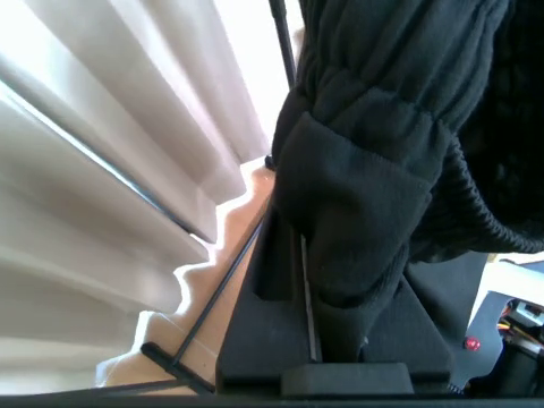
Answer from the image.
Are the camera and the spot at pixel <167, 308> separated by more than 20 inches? yes
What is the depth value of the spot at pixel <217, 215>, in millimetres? 1295
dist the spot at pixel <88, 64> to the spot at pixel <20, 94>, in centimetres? 15.0
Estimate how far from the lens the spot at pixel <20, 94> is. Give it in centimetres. 54.3
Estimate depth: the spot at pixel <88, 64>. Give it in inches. 25.8
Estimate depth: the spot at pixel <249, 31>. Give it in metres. 0.984
